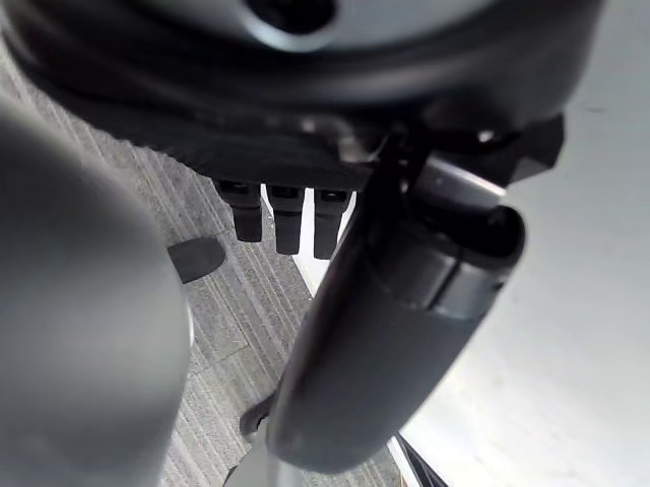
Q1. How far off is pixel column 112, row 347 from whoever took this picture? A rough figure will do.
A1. Approximately 9 centimeters.

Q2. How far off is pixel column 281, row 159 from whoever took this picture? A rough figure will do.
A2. Approximately 6 centimeters.

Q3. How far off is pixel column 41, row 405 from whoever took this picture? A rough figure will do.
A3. Approximately 8 centimeters.

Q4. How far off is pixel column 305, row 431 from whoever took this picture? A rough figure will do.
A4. Approximately 8 centimeters.

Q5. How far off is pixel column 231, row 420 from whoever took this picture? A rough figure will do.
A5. Approximately 60 centimeters.

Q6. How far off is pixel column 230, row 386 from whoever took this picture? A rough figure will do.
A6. Approximately 60 centimeters.

